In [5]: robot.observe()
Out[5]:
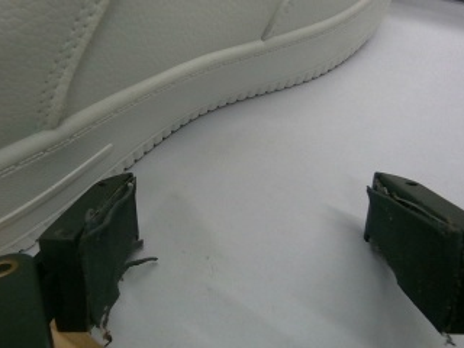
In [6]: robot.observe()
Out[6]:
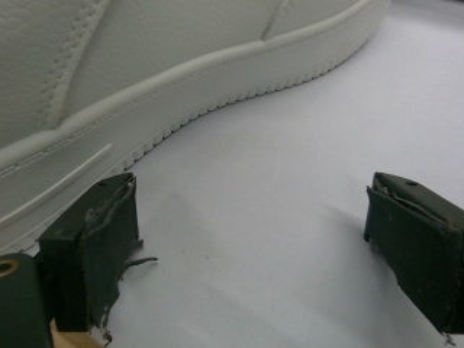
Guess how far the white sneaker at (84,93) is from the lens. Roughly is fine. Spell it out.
three inches
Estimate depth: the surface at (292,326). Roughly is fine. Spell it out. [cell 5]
three inches
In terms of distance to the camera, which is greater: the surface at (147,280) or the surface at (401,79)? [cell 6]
the surface at (401,79)
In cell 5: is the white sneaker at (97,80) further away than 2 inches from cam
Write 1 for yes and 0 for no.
1
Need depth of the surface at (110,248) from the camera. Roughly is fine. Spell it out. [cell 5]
three inches
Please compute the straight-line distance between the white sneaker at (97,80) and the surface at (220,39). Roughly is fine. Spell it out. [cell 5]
two inches
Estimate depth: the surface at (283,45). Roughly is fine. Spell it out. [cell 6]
five inches
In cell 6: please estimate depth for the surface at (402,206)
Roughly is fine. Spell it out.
three inches
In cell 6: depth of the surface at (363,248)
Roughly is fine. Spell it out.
four inches
